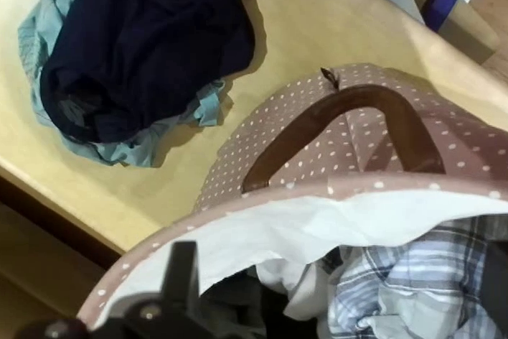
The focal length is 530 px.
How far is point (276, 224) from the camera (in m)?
0.300
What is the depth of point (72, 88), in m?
0.562
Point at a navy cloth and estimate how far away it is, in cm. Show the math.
Position in the image: (156, 45)
Edges: (54, 47), (253, 47)
Size in the image = 253 - 54 = 199 px
Actual size: about 22.5 cm
Distance from the camera = focal length * actual size / size in the image = 530 * 22.5 / 199 = 59.9 cm
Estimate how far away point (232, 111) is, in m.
0.713
